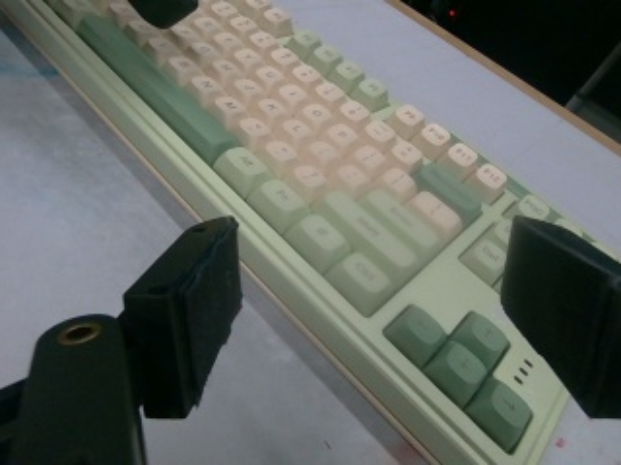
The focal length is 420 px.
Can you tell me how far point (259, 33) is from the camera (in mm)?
255

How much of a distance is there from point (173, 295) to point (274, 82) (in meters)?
0.185

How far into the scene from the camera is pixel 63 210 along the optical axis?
17.8 cm

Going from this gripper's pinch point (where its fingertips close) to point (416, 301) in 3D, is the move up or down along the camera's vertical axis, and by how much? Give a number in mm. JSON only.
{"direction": "down", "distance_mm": 21}

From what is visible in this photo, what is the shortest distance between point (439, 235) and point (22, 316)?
16.1cm

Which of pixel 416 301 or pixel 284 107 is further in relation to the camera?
pixel 284 107

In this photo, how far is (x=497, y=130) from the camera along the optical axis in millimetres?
343

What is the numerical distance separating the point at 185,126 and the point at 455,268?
5.34 inches

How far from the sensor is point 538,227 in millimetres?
89

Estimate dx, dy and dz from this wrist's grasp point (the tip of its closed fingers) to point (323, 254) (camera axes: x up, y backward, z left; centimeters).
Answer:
(-0.2, -5.1, 1.1)

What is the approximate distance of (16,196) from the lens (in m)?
0.176

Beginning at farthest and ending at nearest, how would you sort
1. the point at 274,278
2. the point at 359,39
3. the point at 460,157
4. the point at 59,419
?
the point at 359,39, the point at 460,157, the point at 274,278, the point at 59,419

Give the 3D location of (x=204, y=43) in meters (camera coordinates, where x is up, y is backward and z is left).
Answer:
(0.105, -0.238, 0.058)

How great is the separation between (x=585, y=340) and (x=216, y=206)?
0.456 ft

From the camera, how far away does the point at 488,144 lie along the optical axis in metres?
0.322

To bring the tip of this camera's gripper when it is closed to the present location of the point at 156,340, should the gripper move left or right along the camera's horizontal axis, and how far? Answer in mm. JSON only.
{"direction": "left", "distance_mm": 41}

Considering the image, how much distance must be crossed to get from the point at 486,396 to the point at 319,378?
0.059 meters

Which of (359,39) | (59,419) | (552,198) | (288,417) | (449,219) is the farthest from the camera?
(359,39)

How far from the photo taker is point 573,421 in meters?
0.175

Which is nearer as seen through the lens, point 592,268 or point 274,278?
point 592,268

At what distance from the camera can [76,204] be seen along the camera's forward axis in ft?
0.595

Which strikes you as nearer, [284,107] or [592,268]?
[592,268]

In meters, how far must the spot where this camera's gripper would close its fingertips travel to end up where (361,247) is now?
0.060

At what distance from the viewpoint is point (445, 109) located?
0.341 metres

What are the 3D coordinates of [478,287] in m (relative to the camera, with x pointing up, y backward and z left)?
(-0.024, -0.177, -0.072)

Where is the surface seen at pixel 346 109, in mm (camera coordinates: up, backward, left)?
(66, -226, -20)

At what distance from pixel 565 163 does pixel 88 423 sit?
0.383 metres
